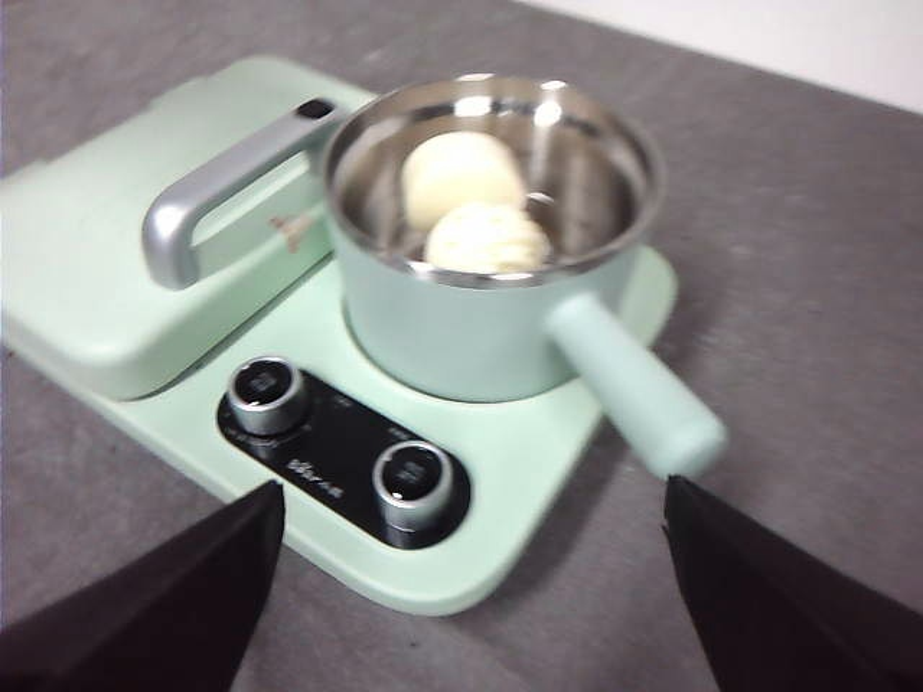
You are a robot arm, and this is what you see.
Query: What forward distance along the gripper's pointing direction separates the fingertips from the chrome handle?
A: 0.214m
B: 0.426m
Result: A
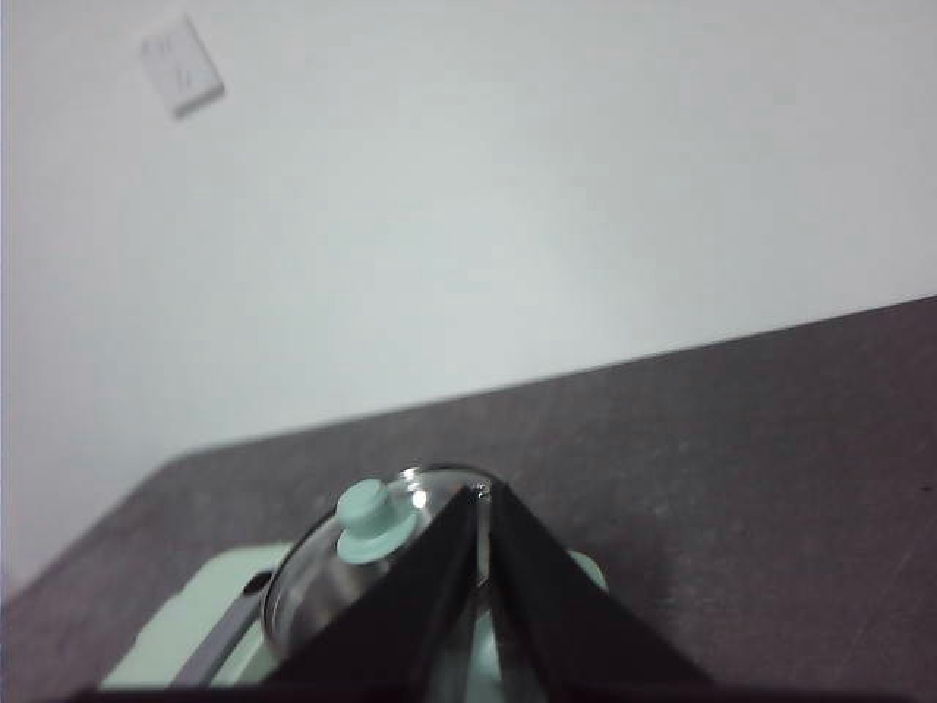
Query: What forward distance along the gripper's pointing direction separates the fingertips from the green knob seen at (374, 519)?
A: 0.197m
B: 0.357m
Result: A
